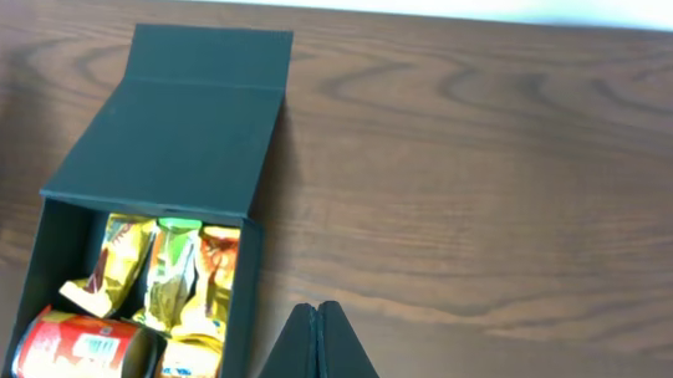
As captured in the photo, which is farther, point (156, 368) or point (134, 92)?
point (134, 92)

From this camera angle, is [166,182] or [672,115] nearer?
[166,182]

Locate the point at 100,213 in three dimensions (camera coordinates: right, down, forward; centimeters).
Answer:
(-26.4, 2.7, 43.4)

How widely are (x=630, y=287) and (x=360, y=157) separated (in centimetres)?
29.8

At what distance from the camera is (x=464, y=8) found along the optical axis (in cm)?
47.9

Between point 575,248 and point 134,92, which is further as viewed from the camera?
point 134,92

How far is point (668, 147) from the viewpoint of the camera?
44.7cm

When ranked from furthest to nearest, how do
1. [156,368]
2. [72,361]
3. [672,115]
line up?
[672,115] > [156,368] > [72,361]

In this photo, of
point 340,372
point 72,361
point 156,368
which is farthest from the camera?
point 156,368

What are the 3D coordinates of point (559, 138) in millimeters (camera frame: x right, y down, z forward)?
(241, -55, 451)

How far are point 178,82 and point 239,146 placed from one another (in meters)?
0.139

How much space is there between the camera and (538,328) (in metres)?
0.408

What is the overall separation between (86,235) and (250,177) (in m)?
0.208

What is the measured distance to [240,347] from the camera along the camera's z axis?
0.377m

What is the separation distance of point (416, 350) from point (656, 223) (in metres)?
0.278

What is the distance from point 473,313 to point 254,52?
37.9cm

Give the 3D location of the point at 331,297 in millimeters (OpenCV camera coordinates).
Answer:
(-6, 112, 417)

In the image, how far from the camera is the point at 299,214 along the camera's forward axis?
1.432 feet

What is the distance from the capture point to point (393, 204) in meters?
0.437

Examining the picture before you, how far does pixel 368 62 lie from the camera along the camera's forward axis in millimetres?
475

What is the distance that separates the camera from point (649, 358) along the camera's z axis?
40.1cm

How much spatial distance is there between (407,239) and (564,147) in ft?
0.651

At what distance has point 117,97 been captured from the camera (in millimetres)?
450
